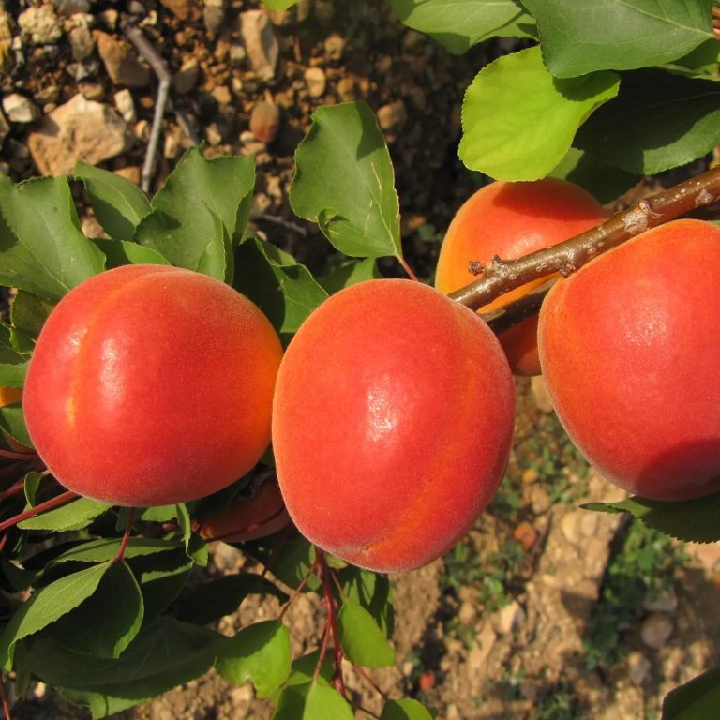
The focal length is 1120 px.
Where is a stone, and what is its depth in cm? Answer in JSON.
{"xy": [77, 136], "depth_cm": 48.9}
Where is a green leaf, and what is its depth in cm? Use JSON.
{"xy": [128, 671], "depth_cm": 32.1}
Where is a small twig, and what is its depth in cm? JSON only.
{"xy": [158, 102], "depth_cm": 49.2}
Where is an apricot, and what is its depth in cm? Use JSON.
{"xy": [391, 423], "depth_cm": 24.3}
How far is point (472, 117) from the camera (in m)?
0.288
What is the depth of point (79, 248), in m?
0.293
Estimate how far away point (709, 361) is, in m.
0.245
